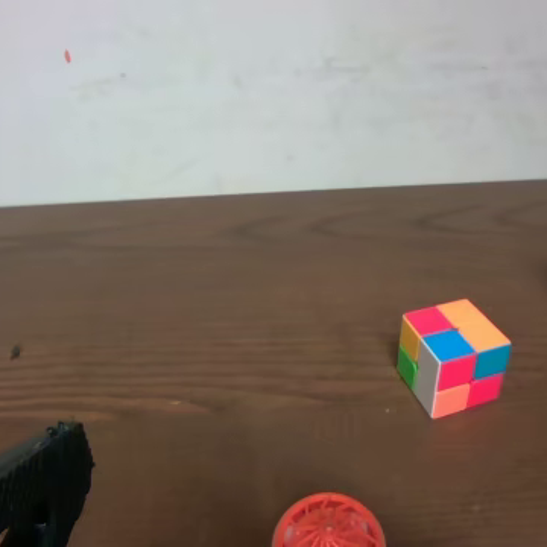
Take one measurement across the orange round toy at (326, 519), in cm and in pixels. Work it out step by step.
True span ≈ 4.5 cm
Edge pixels: (280, 519), (376, 519)
Apparent span = 376 − 280 = 96 px
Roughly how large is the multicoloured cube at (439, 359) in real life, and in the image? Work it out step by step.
True span ≈ 7.2 cm
Edge pixels: (400, 373), (506, 337)
Apparent span = √((506 − 400)² + (373 − 337)²) = 112 px
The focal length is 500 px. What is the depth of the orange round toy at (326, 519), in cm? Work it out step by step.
Distance = focal length × true span / apparent span = 500 × 4.5 / 96 = 23.4 cm
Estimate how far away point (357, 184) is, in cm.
61.6
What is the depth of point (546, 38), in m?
0.541
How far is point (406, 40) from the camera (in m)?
0.531
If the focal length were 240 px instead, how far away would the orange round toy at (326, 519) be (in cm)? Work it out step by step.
Distance = focal length × true span / apparent span = 240 × 4.5 / 96 = 11.2 cm
